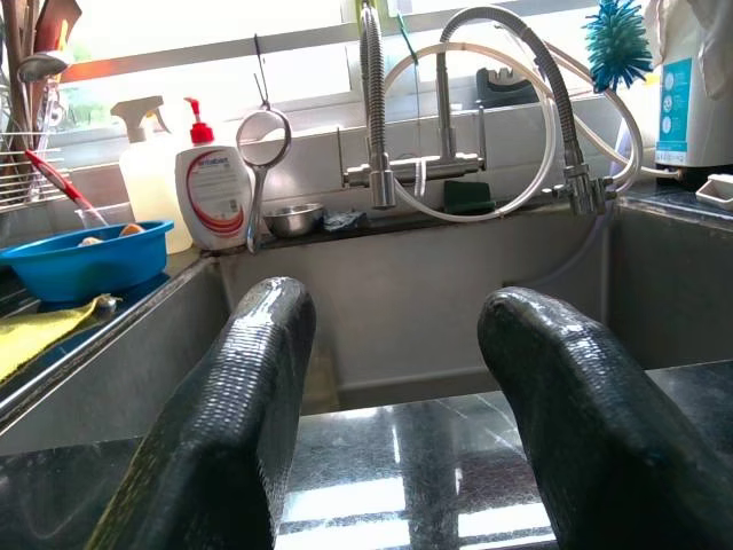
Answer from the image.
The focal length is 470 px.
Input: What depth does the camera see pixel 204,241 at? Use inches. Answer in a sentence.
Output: Pixel 204,241 sits 23.0 inches from the camera.
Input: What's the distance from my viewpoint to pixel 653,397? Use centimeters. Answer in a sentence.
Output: The camera is separated from pixel 653,397 by 6.1 centimeters.
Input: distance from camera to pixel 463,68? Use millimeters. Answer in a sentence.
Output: In this image, the depth of pixel 463,68 is roughly 651 millimeters.
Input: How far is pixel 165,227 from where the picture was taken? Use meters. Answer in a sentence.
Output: Looking through the camera, pixel 165,227 is about 0.484 meters away.
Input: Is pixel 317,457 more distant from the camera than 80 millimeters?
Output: Yes.
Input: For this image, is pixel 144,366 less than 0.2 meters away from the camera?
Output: No.
